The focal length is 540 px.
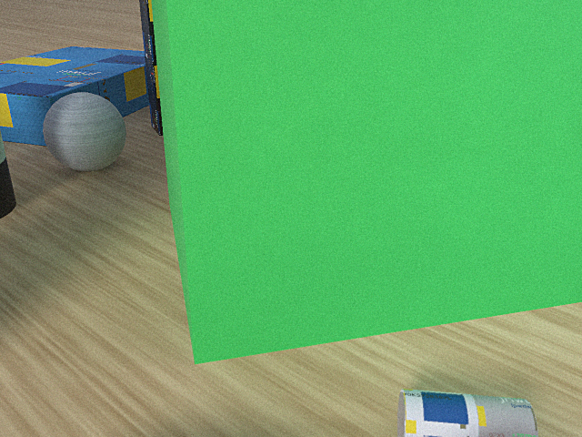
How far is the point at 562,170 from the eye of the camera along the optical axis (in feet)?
0.910

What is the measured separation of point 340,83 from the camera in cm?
22.6

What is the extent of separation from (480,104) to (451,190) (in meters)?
0.043

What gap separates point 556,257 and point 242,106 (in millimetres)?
199

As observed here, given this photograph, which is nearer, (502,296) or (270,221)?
(270,221)

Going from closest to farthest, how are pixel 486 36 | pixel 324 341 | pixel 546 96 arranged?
pixel 486 36, pixel 546 96, pixel 324 341

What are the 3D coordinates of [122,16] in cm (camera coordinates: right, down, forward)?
(-54.3, -64.8, 173.9)

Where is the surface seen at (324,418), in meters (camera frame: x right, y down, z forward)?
(0.015, 0.088, 0.239)

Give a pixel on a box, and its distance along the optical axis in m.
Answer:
[63,77], 0.624 m

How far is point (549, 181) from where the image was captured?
27.8 cm

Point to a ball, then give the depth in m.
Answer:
[85,131], 0.461 m

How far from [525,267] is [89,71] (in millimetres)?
560

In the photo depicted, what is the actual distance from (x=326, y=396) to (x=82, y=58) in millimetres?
647

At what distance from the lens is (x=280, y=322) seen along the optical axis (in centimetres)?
27.2

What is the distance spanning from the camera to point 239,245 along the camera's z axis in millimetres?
247

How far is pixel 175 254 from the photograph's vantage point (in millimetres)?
368

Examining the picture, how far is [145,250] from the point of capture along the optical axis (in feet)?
1.219

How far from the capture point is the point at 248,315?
265 millimetres

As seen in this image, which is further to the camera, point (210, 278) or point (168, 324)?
point (168, 324)
